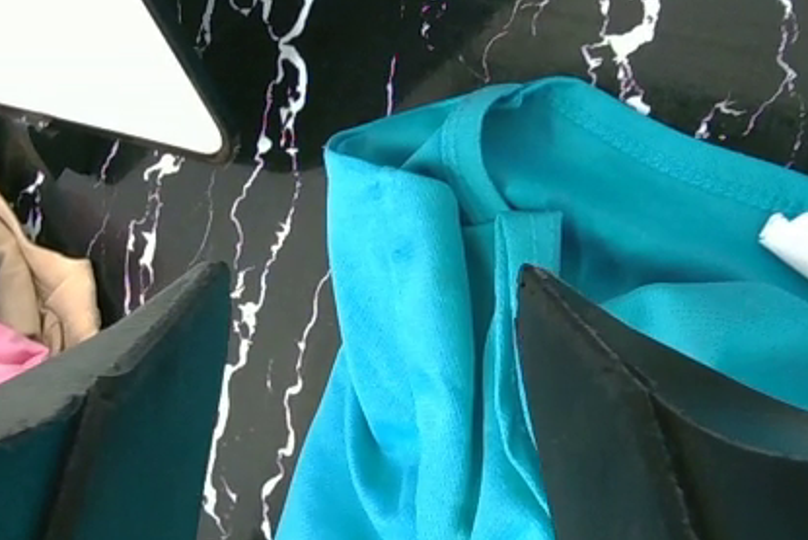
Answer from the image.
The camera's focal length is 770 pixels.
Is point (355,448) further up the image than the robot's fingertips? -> No.
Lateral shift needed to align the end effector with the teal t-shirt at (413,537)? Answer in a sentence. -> With respect to the gripper tips, the lateral displacement of the teal t-shirt at (413,537) is 0.5 inches right.
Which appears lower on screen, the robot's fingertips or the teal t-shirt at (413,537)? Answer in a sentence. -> In the photo, the teal t-shirt at (413,537) appears lower than the robot's fingertips.
